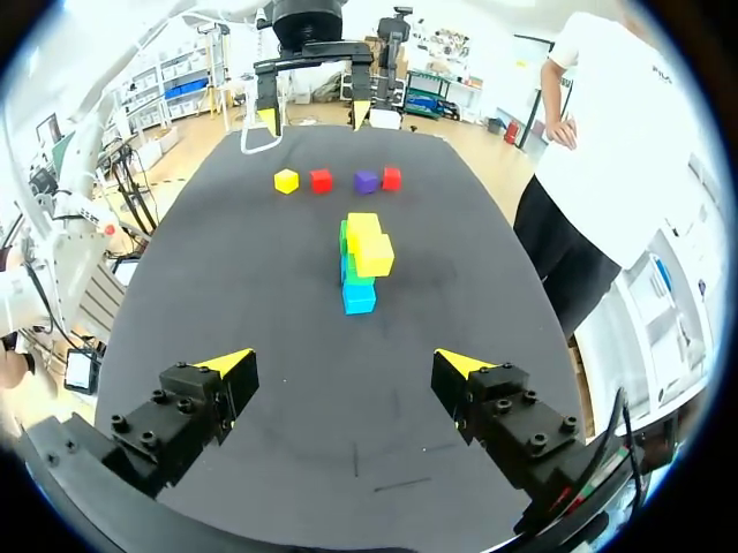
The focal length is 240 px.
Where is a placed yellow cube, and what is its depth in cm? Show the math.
Location: (360, 224)
Edges: (346, 233), (381, 233)
Size in the image = 381 - 346 = 35 px
Real size: about 3.4 cm
Distance = focal length * real size / size in the image = 240 * 3.4 / 35 = 23.3 cm
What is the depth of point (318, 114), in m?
2.79
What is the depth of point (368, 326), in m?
0.27
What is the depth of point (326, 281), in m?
0.30
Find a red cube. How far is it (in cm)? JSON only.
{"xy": [321, 177], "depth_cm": 39.5}
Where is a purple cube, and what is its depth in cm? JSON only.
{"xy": [364, 179], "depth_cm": 40.1}
